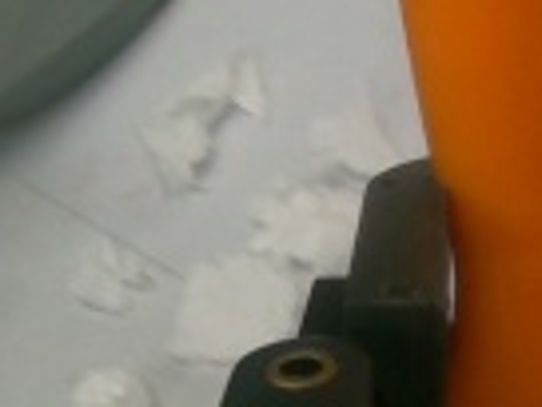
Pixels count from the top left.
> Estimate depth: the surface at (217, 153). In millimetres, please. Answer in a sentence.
The camera is separated from the surface at (217, 153) by 365 millimetres.
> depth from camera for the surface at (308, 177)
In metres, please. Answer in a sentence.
In this image, the depth of the surface at (308, 177) is roughly 0.325 metres.
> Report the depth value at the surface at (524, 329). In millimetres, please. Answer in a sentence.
The range from the camera to the surface at (524, 329) is 90 millimetres.
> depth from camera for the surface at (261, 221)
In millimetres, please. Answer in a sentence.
The camera is separated from the surface at (261, 221) by 328 millimetres.
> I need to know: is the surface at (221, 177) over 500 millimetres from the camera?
no
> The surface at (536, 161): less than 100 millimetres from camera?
yes
